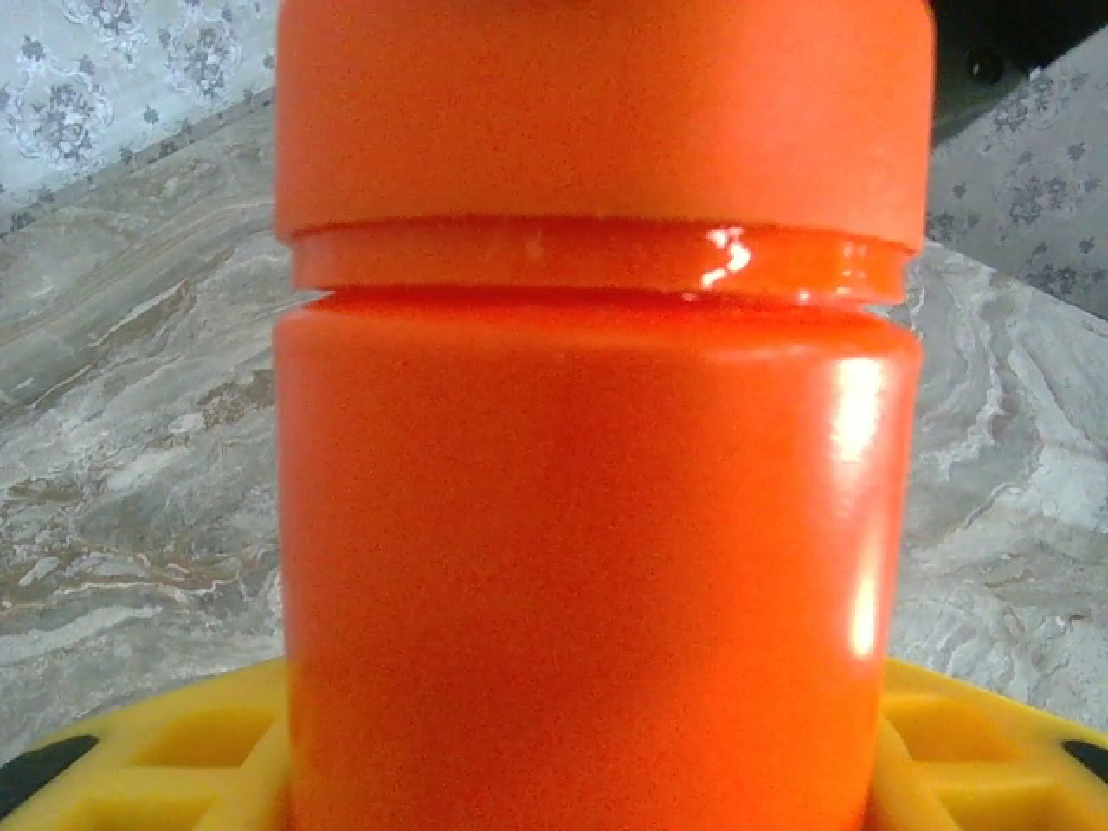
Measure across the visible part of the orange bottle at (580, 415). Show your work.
Real span ~ 5.2 cm
Opposite edges: (279, 415), (909, 415)
Apparent span = 909 - 279 = 630 px
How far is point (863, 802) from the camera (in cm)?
6.0
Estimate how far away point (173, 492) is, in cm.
33.5
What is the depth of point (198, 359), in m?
0.385
